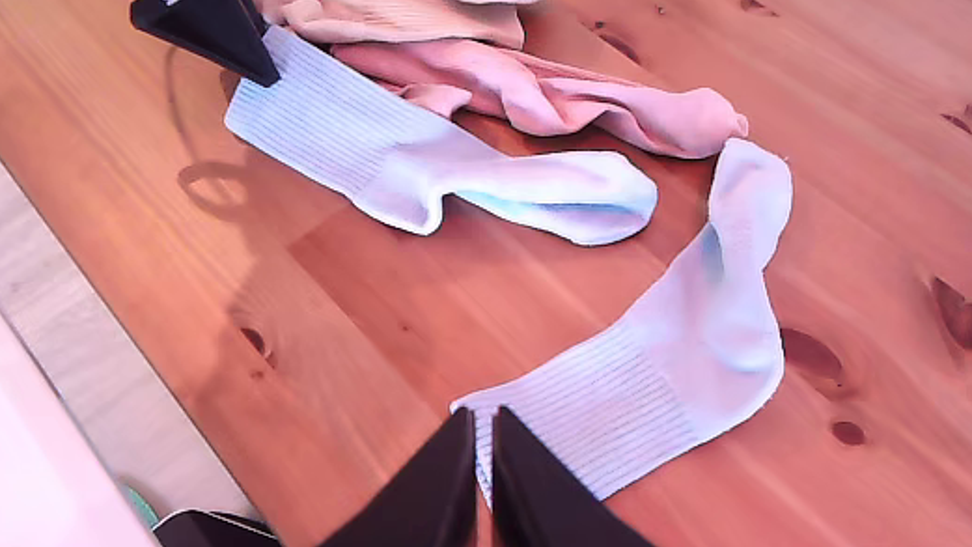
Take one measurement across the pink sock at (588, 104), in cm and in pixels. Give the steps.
True span ≈ 23.6 cm
Opposite edges: (333, 53), (743, 136)
Span in the image = √((743 - 333)² + (136 - 53)²) = 418 px
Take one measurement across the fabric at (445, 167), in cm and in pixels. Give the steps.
True span ≈ 22.9 cm
Opposite edges: (237, 89), (627, 236)
Span in the image = √((627 - 237)² + (236 - 89)²) = 417 px
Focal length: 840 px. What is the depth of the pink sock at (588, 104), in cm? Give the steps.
Distance from the camera = focal length × true span / span in the image = 840 × 23.6 / 418 = 47.4 cm
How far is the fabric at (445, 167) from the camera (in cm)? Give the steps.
Distance from the camera = focal length × true span / span in the image = 840 × 22.9 / 417 = 46.1 cm
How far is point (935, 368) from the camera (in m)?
0.394
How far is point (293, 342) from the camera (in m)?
0.414
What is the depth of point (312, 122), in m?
0.470
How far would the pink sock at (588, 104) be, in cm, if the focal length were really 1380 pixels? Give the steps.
Distance from the camera = focal length × true span / span in the image = 1380 × 23.6 / 418 = 77.9 cm
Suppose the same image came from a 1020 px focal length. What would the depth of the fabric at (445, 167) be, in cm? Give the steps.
Distance from the camera = focal length × true span / span in the image = 1020 × 22.9 / 417 = 56.0 cm
